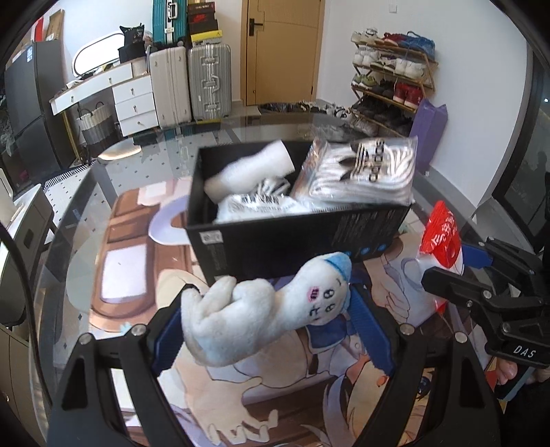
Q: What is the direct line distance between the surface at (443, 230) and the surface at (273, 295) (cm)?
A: Just about 11.7 centimetres.
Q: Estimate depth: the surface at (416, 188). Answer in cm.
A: I'd estimate 31.7 centimetres.
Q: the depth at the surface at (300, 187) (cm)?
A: Depth: 21.1 centimetres.
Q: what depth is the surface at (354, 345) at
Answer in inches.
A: Maybe 5.6 inches.
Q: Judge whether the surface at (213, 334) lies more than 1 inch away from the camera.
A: yes
